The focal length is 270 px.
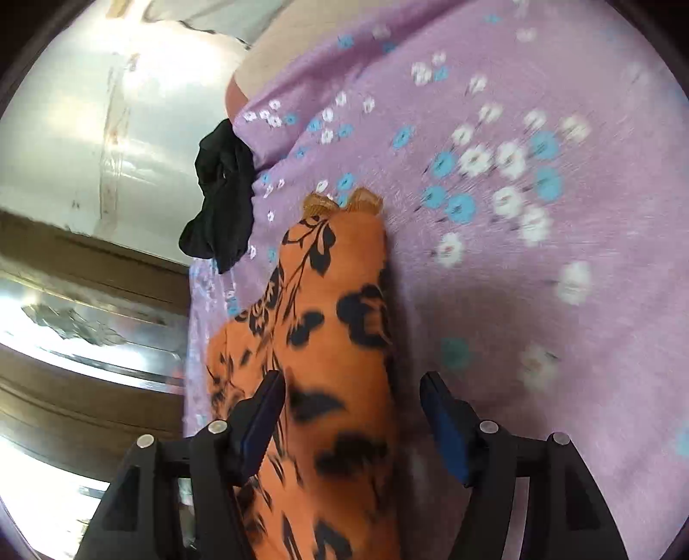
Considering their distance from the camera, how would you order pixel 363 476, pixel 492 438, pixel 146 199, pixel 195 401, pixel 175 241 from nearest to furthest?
1. pixel 492 438
2. pixel 363 476
3. pixel 195 401
4. pixel 146 199
5. pixel 175 241

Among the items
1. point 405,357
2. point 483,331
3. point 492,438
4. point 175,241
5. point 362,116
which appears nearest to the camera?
point 492,438

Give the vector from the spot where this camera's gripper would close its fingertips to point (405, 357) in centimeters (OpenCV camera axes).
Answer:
(3.2, -0.5, 2.2)

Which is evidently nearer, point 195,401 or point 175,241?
point 195,401

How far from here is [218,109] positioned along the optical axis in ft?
1.78

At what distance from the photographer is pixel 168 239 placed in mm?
1022

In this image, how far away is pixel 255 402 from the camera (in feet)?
0.30

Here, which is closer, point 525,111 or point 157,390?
point 525,111

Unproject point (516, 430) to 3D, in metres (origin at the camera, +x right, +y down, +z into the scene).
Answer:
(0.077, 0.058, 0.093)

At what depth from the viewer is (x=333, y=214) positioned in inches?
6.15

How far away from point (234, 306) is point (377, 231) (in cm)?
31.6

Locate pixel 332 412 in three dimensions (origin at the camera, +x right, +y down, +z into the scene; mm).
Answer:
(-7, 47, 107)

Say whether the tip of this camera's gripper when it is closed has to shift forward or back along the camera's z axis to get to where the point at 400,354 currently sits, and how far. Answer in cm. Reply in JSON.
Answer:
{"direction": "forward", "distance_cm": 2.5}

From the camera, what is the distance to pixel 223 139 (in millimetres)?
439

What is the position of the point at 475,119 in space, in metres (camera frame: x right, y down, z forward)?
(0.092, -0.134, 0.142)

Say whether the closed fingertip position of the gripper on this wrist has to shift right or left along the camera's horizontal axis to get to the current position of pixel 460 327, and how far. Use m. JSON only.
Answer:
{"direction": "right", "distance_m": 0.057}

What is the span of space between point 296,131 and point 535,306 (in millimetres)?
436

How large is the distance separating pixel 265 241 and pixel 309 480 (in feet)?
1.10

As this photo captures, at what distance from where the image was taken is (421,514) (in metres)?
0.11

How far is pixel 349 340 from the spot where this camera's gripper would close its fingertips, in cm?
2.2

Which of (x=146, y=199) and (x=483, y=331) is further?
(x=146, y=199)

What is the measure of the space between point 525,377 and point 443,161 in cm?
14.8

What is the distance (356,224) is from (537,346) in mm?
116

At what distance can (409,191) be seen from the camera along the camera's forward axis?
178mm

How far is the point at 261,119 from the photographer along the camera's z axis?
14.47 inches

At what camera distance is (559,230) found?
0.307 feet

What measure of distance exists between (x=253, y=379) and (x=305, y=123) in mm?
393
